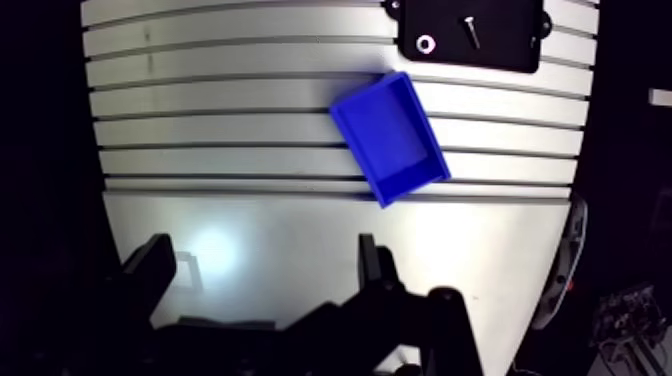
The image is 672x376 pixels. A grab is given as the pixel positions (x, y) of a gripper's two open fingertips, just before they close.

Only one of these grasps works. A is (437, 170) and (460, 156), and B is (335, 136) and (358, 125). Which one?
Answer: B

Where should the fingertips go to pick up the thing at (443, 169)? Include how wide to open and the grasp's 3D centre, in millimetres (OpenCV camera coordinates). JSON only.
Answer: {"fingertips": [[415, 130], [434, 120]], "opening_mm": 29, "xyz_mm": [120, -95, 482]}

